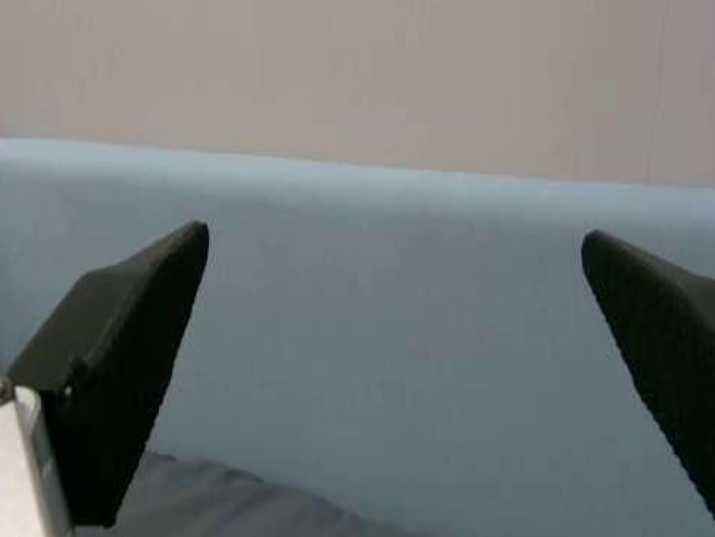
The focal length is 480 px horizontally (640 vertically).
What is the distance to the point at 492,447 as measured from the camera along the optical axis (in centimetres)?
66.0

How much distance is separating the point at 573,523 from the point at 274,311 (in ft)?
1.54

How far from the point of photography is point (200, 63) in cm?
80.3

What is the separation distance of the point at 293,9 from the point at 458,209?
1.168 ft

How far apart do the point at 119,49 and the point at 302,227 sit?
1.495ft

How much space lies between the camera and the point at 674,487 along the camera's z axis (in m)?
0.60

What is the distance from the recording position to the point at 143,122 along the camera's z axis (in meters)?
0.86

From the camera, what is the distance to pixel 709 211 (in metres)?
0.57

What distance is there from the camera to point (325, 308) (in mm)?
700

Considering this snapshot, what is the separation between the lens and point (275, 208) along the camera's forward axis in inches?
27.79

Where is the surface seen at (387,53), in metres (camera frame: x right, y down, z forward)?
(0.045, -0.242, 0.708)

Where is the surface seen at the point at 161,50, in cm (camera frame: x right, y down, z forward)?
(-34.4, -28.6, 82.1)

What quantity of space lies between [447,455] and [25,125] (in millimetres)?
930

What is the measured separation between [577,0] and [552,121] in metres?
0.12

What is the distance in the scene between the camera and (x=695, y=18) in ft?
1.93

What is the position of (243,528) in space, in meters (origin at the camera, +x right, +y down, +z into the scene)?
(-0.147, 0.251, 0.620)

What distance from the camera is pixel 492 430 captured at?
0.66m

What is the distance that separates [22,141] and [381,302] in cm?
69.2
